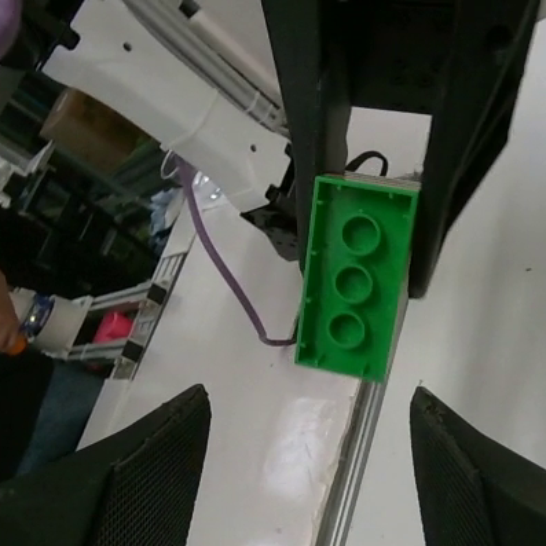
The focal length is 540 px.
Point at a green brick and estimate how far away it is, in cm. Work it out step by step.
Location: (363, 213)
Endpoints: (341, 373), (368, 178)
Apparent size = √((368 - 341)² + (373 - 178)²) = 197 px
Actual size ≈ 6.5 cm
Distance = focal length · actual size / apparent size = 540 · 6.5 / 197 = 17.8 cm
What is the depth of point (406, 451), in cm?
44.9
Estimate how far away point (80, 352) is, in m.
1.03
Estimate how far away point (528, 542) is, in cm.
6.1
